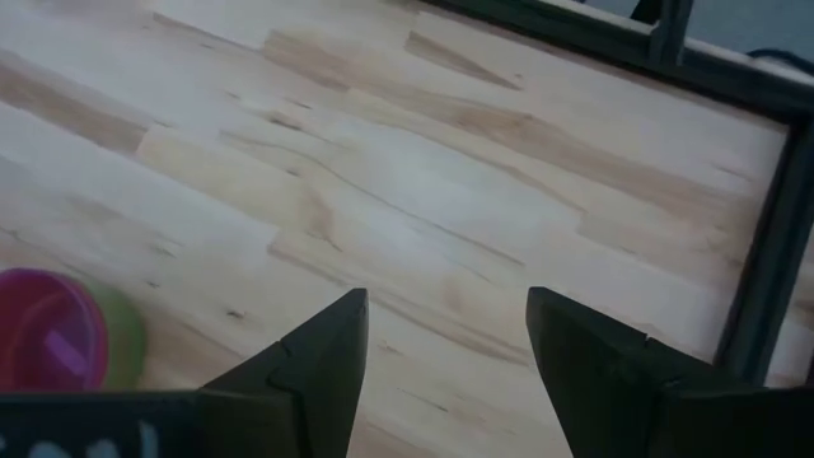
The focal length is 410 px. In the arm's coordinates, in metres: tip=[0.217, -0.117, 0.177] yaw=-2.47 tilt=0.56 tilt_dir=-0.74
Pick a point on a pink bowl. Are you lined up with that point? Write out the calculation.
Pink bowl: at (52, 322)
Where the gripper would land: (449, 308)
Gap right in the image ≈ -0.292 m
Gap up in the image ≈ -0.012 m
Image right, in the arm's axes = (cos(yaw), sin(yaw)) = (cos(-2.47), sin(-2.47)) = (-0.783, -0.622)
Image up, in the arm's axes = (-sin(yaw), cos(yaw)) = (0.622, -0.783)
Move = gap right × image right + gap up × image up = -0.292 × (-0.783, -0.622) + (-0.012) × (0.622, -0.783) = (0.221, 0.191) m
Goal = tip + move = (0.217, -0.117) + (0.221, 0.191) = (0.438, 0.074) m
Length of the move = √(0.221² + 0.191²) = 0.292 m
Lined up (within 0.02 m)? 0.292 ≥ 0.02, so no
